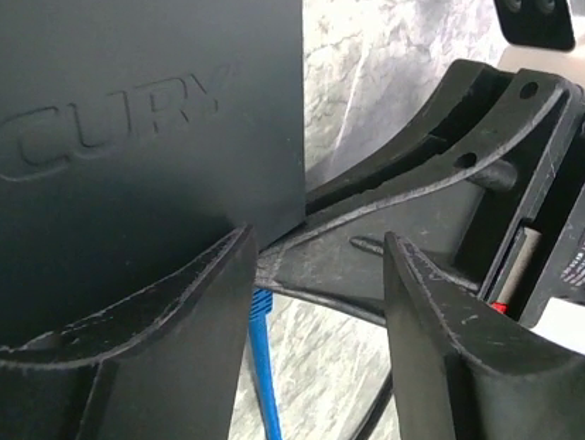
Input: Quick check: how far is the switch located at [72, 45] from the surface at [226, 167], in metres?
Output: Around 0.051 metres.
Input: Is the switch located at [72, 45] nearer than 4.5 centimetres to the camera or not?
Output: Nope.
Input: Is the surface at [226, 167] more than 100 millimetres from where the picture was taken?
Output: Yep.
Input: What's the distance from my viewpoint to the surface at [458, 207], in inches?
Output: Depth: 7.4 inches.
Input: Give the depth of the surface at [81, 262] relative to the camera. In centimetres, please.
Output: Somewhere near 11.5 centimetres.
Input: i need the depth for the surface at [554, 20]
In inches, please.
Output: It's 7.7 inches away.
